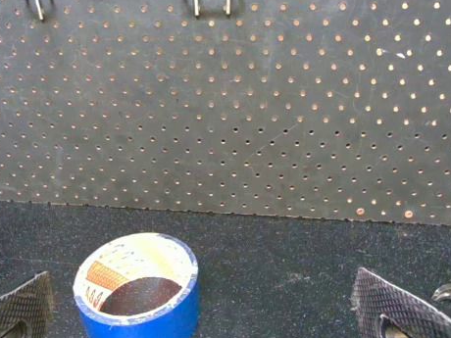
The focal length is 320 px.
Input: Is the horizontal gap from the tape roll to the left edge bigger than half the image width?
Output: No
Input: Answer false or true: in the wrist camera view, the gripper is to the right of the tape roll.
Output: True
